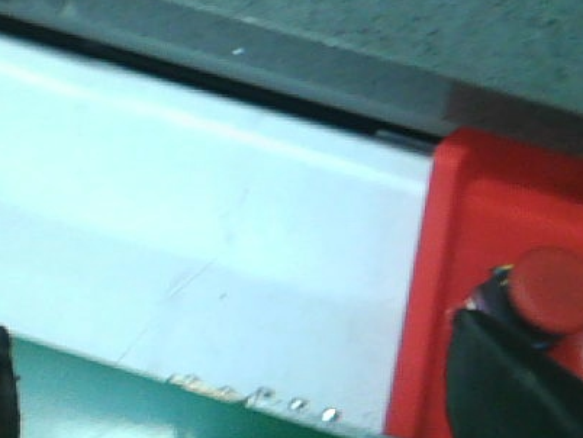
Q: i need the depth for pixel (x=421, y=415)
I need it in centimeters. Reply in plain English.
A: Somewhere near 34.4 centimeters.
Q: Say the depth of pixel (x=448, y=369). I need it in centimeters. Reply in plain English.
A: It's roughly 11.7 centimeters from the lens.
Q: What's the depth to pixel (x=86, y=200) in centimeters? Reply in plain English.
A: Estimated at 38.9 centimeters.
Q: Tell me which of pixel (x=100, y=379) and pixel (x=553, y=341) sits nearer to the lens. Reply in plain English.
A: Pixel (x=100, y=379), it seems.
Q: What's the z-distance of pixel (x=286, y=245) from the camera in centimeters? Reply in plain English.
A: 39.1 centimeters or so.
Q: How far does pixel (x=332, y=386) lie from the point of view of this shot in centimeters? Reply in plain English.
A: 36.5 centimeters.
